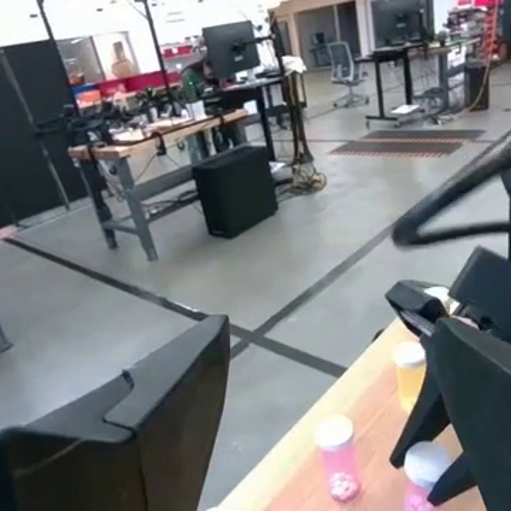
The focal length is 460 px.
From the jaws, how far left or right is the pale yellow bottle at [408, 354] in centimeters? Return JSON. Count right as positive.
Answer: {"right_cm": 7.8}
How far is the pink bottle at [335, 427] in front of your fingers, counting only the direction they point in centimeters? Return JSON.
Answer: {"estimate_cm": 16.2}
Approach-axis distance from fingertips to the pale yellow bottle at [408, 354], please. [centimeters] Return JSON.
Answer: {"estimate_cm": 23.0}
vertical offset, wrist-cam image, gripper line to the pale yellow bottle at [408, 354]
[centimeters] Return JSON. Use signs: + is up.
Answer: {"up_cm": -14.6}
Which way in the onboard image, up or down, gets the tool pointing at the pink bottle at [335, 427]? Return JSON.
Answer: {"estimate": "down"}
